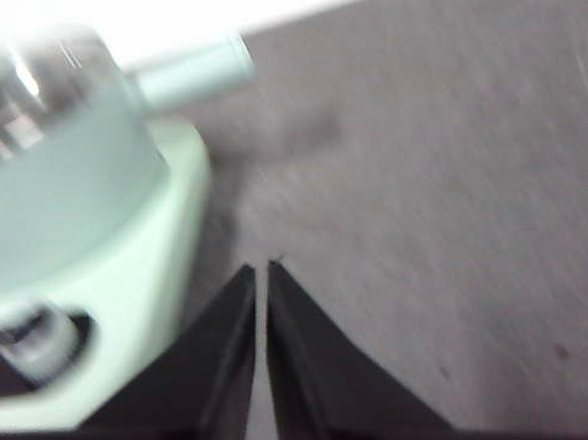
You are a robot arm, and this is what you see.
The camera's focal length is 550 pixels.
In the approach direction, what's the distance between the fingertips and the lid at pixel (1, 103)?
Approximately 21.0 cm.

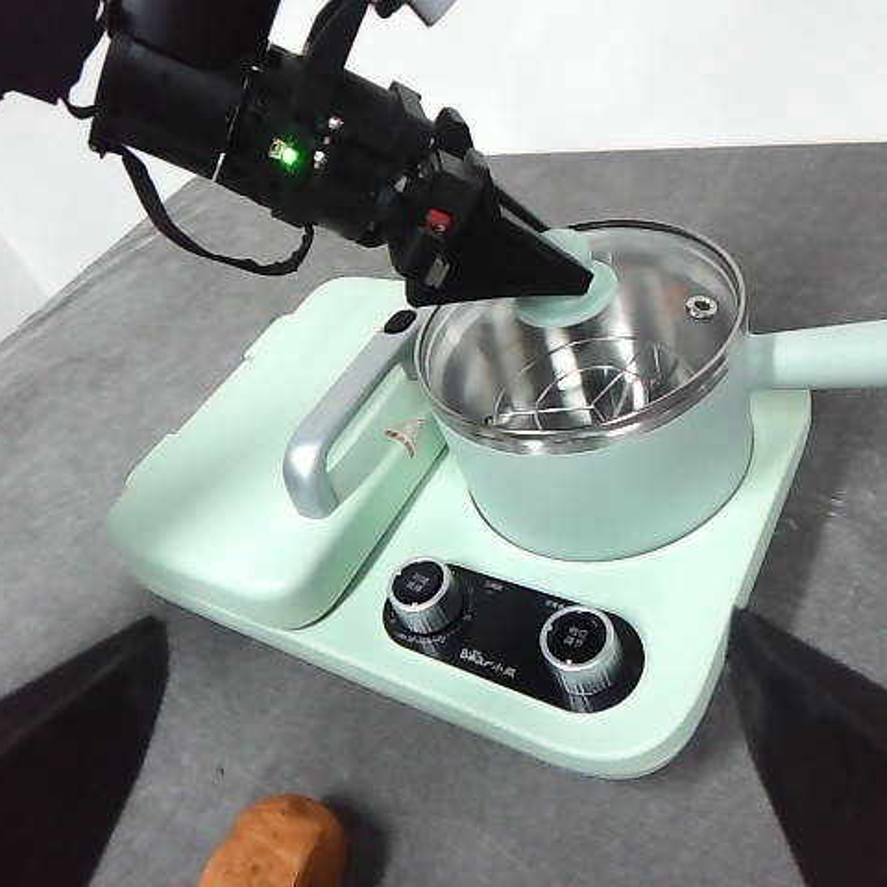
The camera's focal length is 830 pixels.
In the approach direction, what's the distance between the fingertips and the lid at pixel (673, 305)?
Approximately 27.0 cm.

